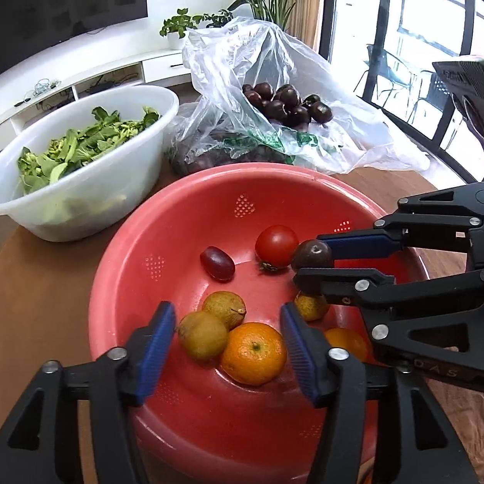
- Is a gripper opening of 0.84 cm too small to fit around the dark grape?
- yep
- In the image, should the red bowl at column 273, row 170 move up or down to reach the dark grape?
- down
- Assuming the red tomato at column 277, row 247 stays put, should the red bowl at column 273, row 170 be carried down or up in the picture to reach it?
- down
